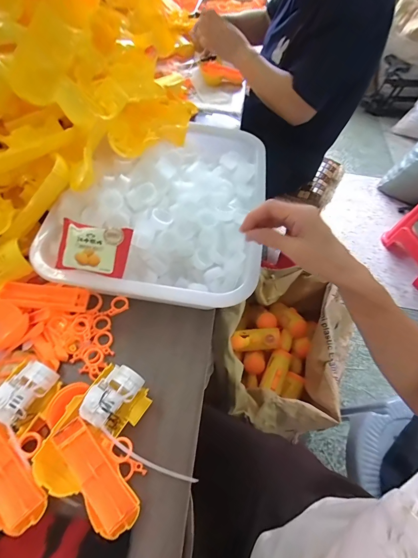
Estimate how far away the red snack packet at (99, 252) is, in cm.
37.3
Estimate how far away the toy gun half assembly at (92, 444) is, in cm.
32.7
